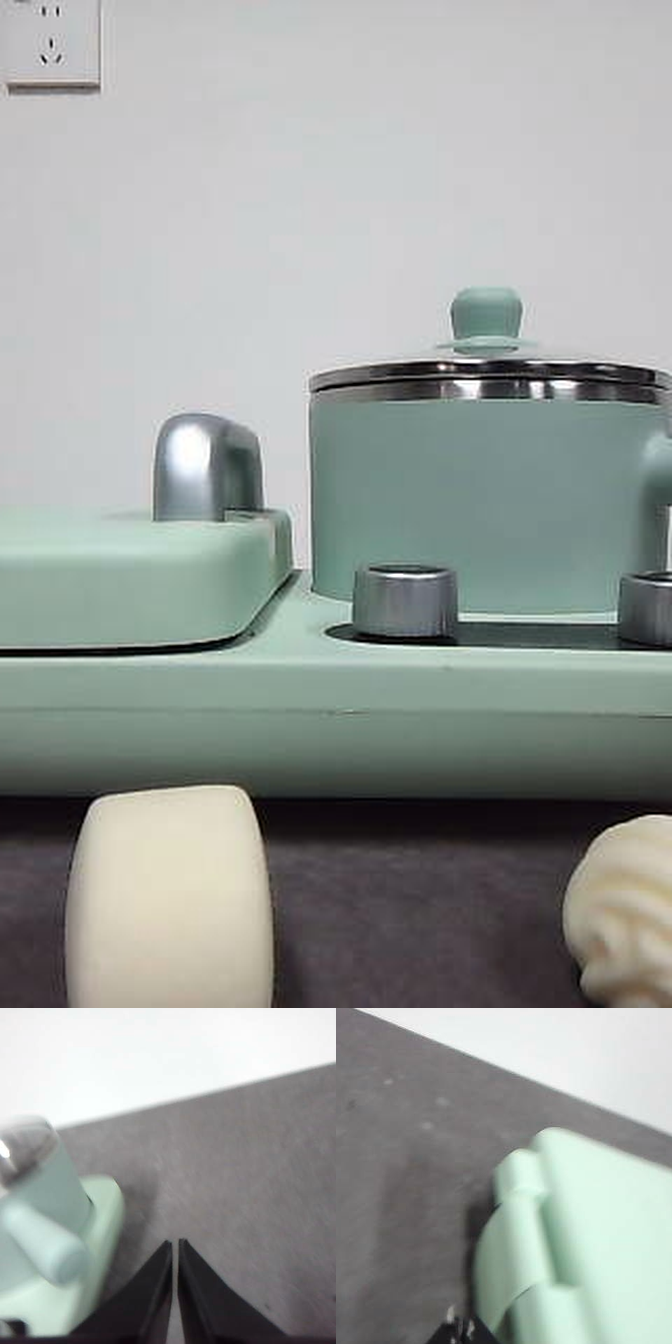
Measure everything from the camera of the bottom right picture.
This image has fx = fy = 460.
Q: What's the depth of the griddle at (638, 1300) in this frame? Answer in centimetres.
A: ~22.3cm
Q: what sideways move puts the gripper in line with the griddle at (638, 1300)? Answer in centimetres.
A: right by 8.4cm
